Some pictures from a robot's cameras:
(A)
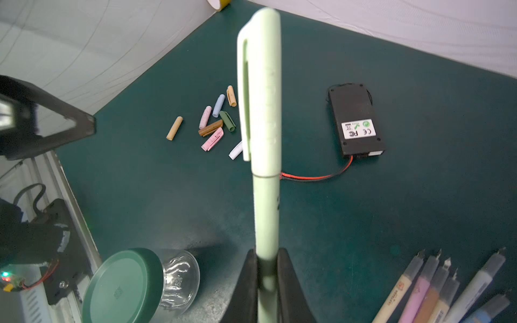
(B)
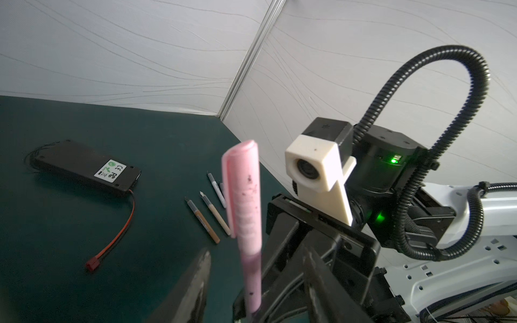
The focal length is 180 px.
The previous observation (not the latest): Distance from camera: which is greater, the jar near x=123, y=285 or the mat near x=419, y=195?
the mat
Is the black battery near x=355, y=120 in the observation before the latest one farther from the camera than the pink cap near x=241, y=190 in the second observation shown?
yes
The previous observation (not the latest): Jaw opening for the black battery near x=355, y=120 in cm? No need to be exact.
approximately 7 cm
